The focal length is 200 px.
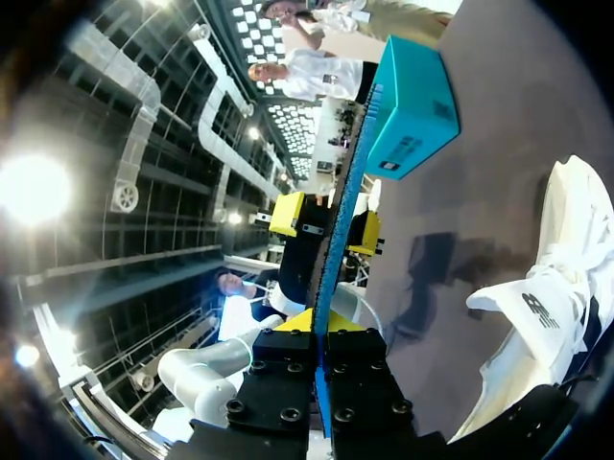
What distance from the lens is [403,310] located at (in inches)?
18.35

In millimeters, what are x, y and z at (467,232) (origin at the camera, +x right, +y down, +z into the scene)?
(245, -5, 272)

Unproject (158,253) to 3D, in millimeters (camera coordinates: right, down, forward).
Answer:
(-4120, 456, 3925)

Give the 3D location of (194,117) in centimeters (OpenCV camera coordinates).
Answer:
(-338.7, -318.1, 395.0)

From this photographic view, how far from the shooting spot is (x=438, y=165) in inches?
14.91

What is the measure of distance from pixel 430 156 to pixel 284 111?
8.012m

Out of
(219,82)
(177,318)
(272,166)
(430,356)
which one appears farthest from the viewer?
(272,166)

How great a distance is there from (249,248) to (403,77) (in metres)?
7.967

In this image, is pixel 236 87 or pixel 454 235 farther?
pixel 236 87

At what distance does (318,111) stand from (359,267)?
6588mm

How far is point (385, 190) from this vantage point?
794 millimetres

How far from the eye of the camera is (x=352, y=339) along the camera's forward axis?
0.081 m

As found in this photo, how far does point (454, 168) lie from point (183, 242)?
20.251 ft

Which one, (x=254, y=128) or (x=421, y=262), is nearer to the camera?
(x=421, y=262)

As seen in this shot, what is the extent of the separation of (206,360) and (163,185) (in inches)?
201.70

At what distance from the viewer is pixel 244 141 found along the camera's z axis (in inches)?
250.28

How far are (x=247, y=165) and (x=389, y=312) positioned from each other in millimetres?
7432

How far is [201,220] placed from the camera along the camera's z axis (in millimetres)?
5474

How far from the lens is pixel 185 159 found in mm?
4205

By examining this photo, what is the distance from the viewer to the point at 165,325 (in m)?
3.962

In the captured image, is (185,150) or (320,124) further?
(320,124)

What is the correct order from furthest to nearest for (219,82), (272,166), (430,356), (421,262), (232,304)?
(272,166) → (219,82) → (232,304) → (421,262) → (430,356)

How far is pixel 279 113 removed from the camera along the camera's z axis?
6.796 metres
